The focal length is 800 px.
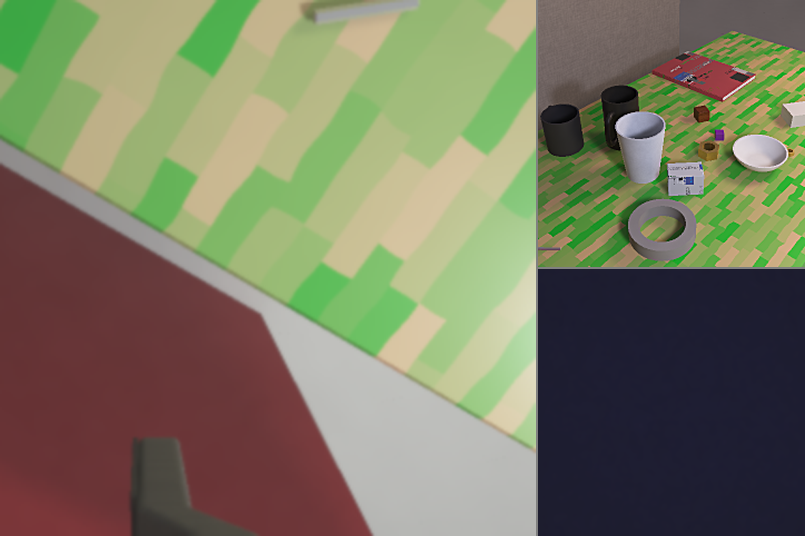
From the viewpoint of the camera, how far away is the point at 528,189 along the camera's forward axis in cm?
31.7

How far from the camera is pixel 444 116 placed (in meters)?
0.301

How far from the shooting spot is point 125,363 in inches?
26.00

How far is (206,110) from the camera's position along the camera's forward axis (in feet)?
0.927

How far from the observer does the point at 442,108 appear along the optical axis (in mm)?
300

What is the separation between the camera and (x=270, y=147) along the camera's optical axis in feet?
0.957

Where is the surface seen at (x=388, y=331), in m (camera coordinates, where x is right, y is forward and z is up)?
(0.047, 0.325, -0.025)

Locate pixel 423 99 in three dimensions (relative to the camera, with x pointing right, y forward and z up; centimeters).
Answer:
(5.4, 29.7, 6.0)

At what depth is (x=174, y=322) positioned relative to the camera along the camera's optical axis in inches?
33.13

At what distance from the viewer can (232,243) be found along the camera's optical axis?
30.0 cm

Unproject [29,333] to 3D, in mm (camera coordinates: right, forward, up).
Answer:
(-183, 594, -50)

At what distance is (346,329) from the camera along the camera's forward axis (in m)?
0.321
